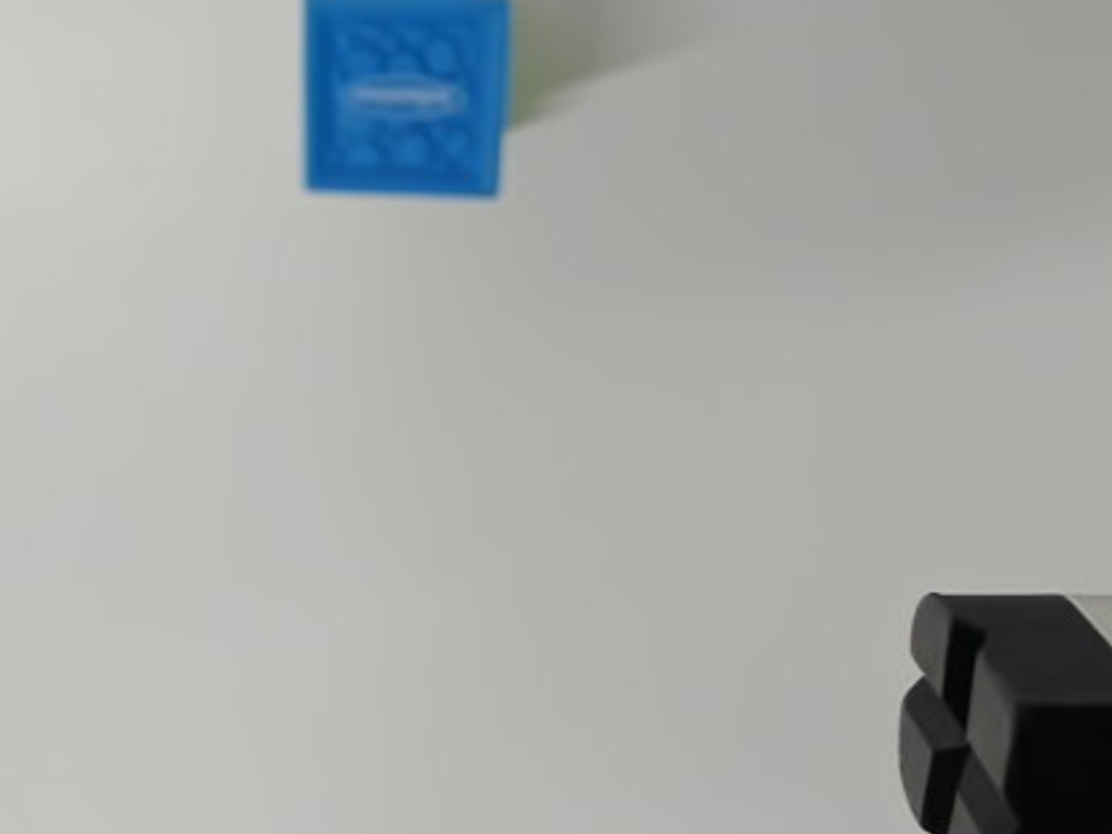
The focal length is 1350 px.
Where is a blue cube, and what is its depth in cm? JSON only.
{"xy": [405, 52], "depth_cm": 35.7}
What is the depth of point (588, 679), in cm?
52.7
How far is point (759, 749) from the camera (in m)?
0.54
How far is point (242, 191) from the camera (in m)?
0.47
